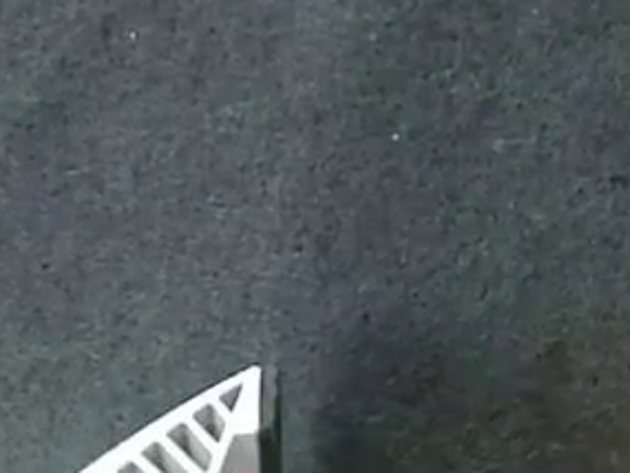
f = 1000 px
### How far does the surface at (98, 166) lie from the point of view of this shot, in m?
About 0.147 m

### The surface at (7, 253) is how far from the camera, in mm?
About 151 mm

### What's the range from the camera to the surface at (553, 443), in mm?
About 127 mm

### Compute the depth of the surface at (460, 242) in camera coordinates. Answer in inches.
About 5.2 in

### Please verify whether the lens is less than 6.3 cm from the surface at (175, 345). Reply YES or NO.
NO

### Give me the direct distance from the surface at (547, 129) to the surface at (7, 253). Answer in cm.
About 8.0 cm

